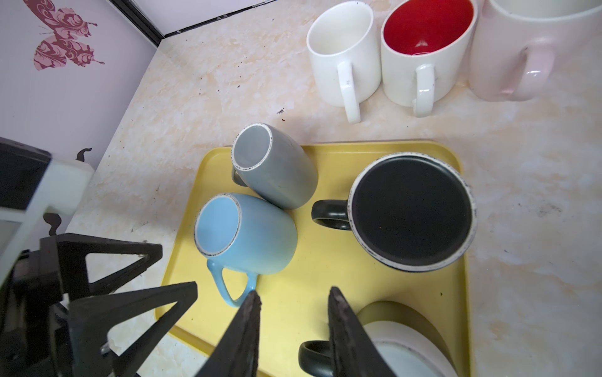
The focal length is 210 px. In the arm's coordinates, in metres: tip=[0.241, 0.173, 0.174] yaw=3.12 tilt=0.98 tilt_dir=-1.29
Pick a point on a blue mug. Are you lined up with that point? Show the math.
Blue mug: pixel (245, 232)
Going straight down, the gripper lands at: (355, 296)
Error right in the image ≈ -0.080 m
Error up in the image ≈ 0.050 m
Image right, in the arm's axes = (cos(yaw), sin(yaw)) = (cos(3.12), sin(3.12)) = (-1.000, 0.022)
Image up, in the arm's axes = (-sin(yaw), cos(yaw)) = (-0.022, -1.000)
Move = error right · image right + error up · image up = -0.080 · (-1.000, 0.022) + 0.050 · (-0.022, -1.000) = (0.079, -0.052) m
Target = tip + move = (0.241, 0.173) + (0.079, -0.052) = (0.320, 0.121) m
Distance to move = √(0.079² + (-0.052)²) = 0.095 m
Lined up (within 0.02 m)? 0.095 ≥ 0.02, so no
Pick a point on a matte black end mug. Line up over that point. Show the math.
Matte black end mug: pixel (408, 211)
Going straight down, the gripper lands at: (355, 296)
Error right in the image ≈ 0.059 m
Error up in the image ≈ 0.052 m
Image right, in the arm's axes = (cos(yaw), sin(yaw)) = (cos(3.12), sin(3.12)) = (-1.000, 0.022)
Image up, in the arm's axes = (-sin(yaw), cos(yaw)) = (-0.022, -1.000)
Move = error right · image right + error up · image up = 0.059 · (-1.000, 0.022) + 0.052 · (-0.022, -1.000) = (-0.060, -0.051) m
Target = tip + move = (0.241, 0.173) + (-0.060, -0.051) = (0.181, 0.122) m
Distance to move = √((-0.060)² + (-0.051)²) = 0.079 m
Already lined up (within 0.02 m)? 0.079 ≥ 0.02, so no
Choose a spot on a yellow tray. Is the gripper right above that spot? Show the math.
Yellow tray: pixel (331, 261)
Going straight down, the gripper lands at: (355, 296)
Error right in the image ≈ -0.024 m
Error up in the image ≈ 0.034 m
Image right, in the arm's axes = (cos(yaw), sin(yaw)) = (cos(3.12), sin(3.12)) = (-1.000, 0.022)
Image up, in the arm's axes = (-sin(yaw), cos(yaw)) = (-0.022, -1.000)
Move = error right · image right + error up · image up = -0.024 · (-1.000, 0.022) + 0.034 · (-0.022, -1.000) = (0.023, -0.035) m
Target = tip + move = (0.241, 0.173) + (0.023, -0.035) = (0.264, 0.138) m
Distance to move = √(0.023² + (-0.035)²) = 0.042 m
Lined up (within 0.02 m)? 0.042 ≥ 0.02, so no
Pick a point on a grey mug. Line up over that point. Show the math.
Grey mug: pixel (272, 166)
Going straight down, the gripper lands at: (355, 296)
Error right in the image ≈ -0.053 m
Error up in the image ≈ 0.111 m
Image right, in the arm's axes = (cos(yaw), sin(yaw)) = (cos(3.12), sin(3.12)) = (-1.000, 0.022)
Image up, in the arm's axes = (-sin(yaw), cos(yaw)) = (-0.022, -1.000)
Move = error right · image right + error up · image up = -0.053 · (-1.000, 0.022) + 0.111 · (-0.022, -1.000) = (0.051, -0.112) m
Target = tip + move = (0.241, 0.173) + (0.051, -0.112) = (0.292, 0.061) m
Distance to move = √(0.051² + (-0.112)²) = 0.123 m
Already lined up (within 0.02 m)? 0.123 ≥ 0.02, so no
